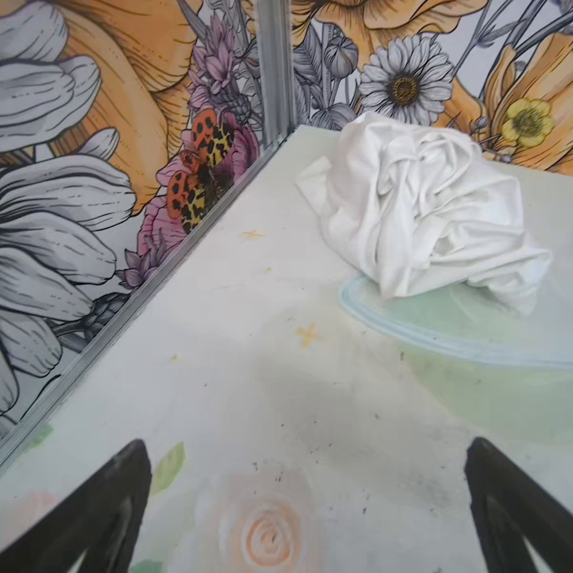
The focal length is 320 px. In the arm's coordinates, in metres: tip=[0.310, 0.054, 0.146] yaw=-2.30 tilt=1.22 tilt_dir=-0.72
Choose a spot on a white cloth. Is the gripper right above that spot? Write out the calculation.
White cloth: pixel (414, 206)
Going straight down, the gripper lands at: (312, 534)
Gap right in the picture ≈ 0.088 m
Gap up in the picture ≈ 0.198 m
Picture right, in the arm's axes = (cos(yaw), sin(yaw)) = (cos(-2.30), sin(-2.30)) = (-0.666, -0.746)
Picture up, in the arm's axes = (-sin(yaw), cos(yaw)) = (0.746, -0.666)
Move = gap right × picture right + gap up × picture up = 0.088 × (-0.666, -0.746) + 0.198 × (0.746, -0.666) = (0.089, -0.198) m
Target = tip + move = (0.310, 0.054) + (0.089, -0.198) = (0.399, -0.144) m
Distance to move = √(0.089² + (-0.198)²) = 0.217 m
Lined up (within 0.02 m)? 0.217 ≥ 0.02, so no
